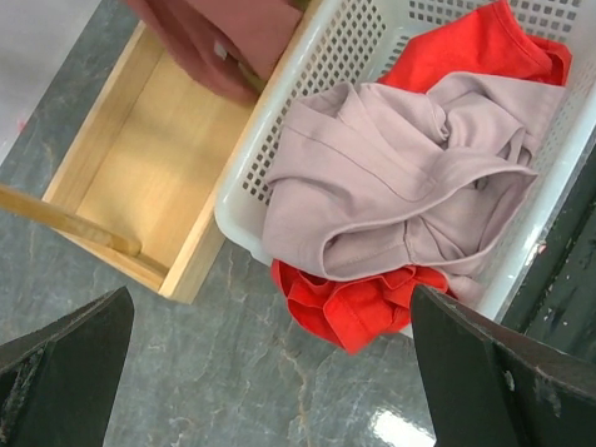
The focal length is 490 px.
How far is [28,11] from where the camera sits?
0.681 m

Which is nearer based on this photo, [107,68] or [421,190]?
[421,190]

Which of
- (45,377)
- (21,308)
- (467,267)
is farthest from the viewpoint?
(21,308)

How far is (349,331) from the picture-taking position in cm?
37.2

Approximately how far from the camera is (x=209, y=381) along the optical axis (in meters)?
0.533

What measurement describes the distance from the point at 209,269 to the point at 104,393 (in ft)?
1.476

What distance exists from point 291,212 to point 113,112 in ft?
1.162

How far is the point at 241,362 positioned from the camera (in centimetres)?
52.8

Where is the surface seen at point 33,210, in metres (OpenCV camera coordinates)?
(-0.248, -0.012, 0.445)

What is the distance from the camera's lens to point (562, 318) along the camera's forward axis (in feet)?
1.472

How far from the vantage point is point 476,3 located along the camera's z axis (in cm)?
49.8

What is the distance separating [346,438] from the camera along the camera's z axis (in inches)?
18.75

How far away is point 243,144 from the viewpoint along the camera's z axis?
476 mm

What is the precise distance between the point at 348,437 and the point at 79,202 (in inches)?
17.77

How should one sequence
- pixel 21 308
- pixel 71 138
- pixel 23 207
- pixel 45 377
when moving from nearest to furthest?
pixel 45 377 < pixel 23 207 < pixel 21 308 < pixel 71 138

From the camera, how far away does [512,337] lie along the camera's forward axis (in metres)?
0.102

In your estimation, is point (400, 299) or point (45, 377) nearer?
point (45, 377)

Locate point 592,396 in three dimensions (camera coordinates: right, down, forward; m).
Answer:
(0.041, 0.024, 0.069)

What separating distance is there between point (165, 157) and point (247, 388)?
30.6cm

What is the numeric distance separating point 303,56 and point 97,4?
455 mm

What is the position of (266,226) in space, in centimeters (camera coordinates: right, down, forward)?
(-2.8, 0.2, 42.4)

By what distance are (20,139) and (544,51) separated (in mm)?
699

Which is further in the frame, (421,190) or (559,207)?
(559,207)
